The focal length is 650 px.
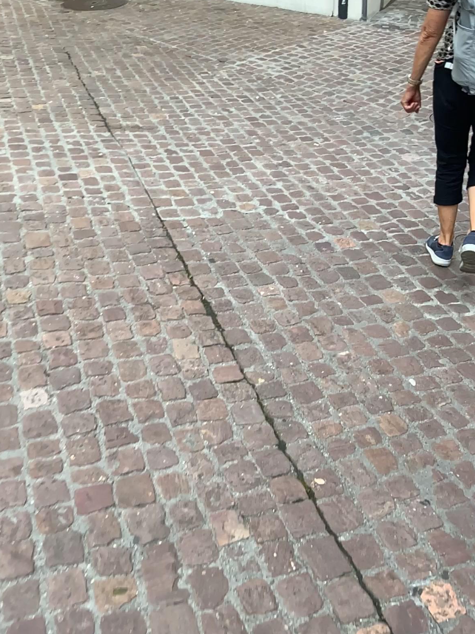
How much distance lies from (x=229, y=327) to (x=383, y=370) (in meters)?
0.59

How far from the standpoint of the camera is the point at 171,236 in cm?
296

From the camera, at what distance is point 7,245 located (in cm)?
278

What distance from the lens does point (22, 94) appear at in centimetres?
444

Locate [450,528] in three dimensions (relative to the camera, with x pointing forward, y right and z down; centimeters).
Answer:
(175, 57, 57)

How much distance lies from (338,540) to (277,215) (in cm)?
186

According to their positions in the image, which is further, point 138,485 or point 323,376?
point 323,376

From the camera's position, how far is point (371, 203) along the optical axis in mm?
3375

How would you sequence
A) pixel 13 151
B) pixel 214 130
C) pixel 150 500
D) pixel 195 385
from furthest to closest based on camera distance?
pixel 214 130, pixel 13 151, pixel 195 385, pixel 150 500

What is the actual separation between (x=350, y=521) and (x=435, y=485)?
297 mm

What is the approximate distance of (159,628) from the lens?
148 cm

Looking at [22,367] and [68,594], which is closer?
[68,594]

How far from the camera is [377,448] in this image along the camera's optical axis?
77.9 inches

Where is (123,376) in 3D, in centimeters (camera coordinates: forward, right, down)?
(215, -38, 19)

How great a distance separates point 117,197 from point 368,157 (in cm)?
159

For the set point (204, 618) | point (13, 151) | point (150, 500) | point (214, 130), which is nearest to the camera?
point (204, 618)

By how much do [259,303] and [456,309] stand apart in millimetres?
808

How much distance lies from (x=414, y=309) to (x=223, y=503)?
1.24m

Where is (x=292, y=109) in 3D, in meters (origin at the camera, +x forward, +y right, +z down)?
(4.52, 0.39, -1.48)

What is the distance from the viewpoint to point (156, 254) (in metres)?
2.81

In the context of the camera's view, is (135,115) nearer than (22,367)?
No

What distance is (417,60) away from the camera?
8.01ft

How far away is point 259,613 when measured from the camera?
60.0 inches
